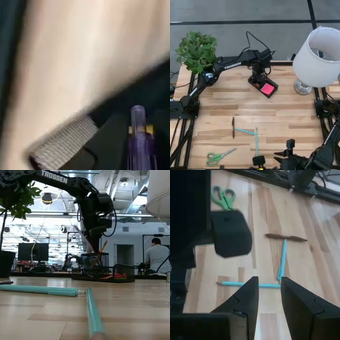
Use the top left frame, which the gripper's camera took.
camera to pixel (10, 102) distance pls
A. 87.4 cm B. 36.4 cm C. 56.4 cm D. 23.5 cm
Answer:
D
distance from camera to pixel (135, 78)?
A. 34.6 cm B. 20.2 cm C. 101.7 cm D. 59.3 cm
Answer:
B
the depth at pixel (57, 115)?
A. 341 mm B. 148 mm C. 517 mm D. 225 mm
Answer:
D
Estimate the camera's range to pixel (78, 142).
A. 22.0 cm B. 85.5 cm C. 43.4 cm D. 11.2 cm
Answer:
A
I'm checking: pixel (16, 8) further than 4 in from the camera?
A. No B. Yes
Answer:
B
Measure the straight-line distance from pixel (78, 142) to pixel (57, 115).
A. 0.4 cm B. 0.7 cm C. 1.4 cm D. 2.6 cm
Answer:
D
